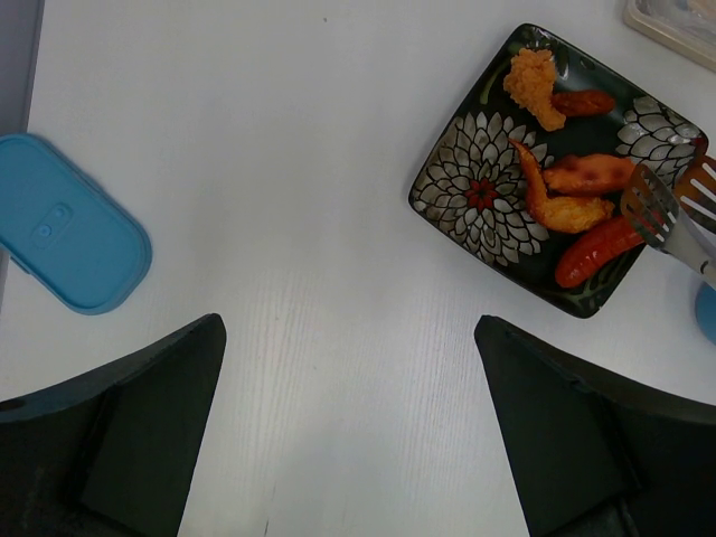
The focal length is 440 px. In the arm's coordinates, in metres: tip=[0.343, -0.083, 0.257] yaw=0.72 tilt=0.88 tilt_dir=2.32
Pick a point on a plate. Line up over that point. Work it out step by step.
Plate: at (471, 190)
Going straight down, the gripper lands at: (363, 298)
Gap right in the image ≈ 0.093 m
Gap up in the image ≈ 0.097 m
Image right, in the arm's axes = (cos(yaw), sin(yaw)) = (cos(0.72), sin(0.72)) = (0.752, 0.659)
Image up, in the arm's axes = (-sin(yaw), cos(yaw)) = (-0.659, 0.752)
Move = gap right × image right + gap up × image up = 0.093 × (0.752, 0.659) + 0.097 × (-0.659, 0.752) = (0.006, 0.134) m
Goal = tip + move = (0.343, -0.083) + (0.006, 0.134) = (0.349, 0.051) m
Distance to move = √(0.006² + 0.134²) = 0.134 m
Lined up before moving (within 0.02 m)? 0.134 ≥ 0.02, so no
